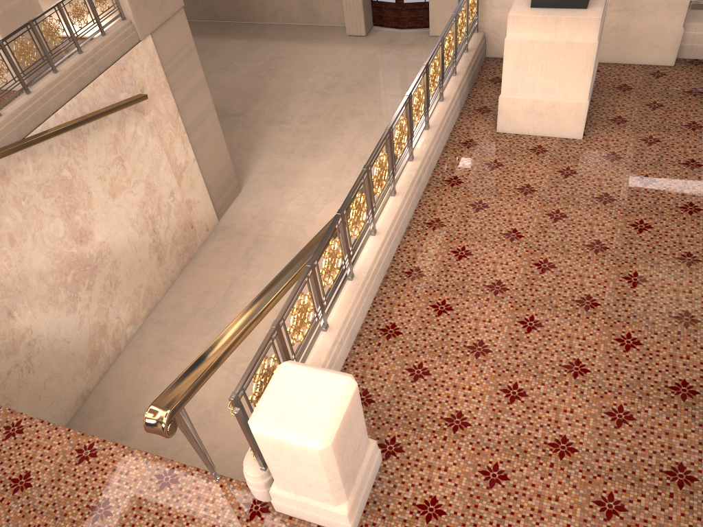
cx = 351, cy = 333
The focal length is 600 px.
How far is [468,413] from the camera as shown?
341 cm

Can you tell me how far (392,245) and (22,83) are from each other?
14.8 ft

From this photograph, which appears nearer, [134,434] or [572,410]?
[572,410]

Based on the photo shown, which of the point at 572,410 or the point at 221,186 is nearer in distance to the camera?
the point at 572,410

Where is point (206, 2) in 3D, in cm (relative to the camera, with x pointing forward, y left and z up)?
(1484, 355, 811)

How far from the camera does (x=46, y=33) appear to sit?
688cm

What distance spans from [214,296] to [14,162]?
3.16m

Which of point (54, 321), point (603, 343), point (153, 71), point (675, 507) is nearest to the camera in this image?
point (675, 507)

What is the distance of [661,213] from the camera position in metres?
4.28

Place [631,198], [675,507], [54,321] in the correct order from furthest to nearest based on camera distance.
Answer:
[54,321]
[631,198]
[675,507]

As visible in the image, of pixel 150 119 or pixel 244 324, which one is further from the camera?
pixel 150 119

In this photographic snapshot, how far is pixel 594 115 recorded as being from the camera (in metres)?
5.17

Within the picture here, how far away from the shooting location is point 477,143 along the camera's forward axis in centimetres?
512

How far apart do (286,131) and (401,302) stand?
8.25 m

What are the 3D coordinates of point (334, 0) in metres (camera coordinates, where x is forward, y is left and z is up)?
(13.69, 0.38, 7.53)

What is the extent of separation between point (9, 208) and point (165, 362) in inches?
104

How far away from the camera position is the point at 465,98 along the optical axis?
18.3 feet

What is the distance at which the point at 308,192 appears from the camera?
998 centimetres

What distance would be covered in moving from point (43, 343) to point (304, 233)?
4.04m

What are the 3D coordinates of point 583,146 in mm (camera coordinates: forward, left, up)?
(4902, -1884, 1512)

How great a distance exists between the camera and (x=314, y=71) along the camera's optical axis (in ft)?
41.7

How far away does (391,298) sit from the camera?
406 cm

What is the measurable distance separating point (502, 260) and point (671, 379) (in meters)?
1.32
